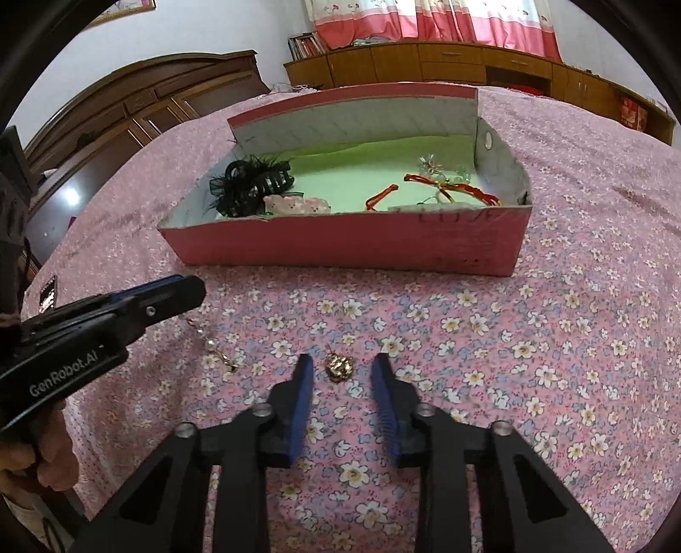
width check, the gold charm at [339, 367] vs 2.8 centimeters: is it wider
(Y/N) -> N
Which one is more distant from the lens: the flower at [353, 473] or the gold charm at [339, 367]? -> the gold charm
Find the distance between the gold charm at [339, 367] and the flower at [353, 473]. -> around 0.050 meters
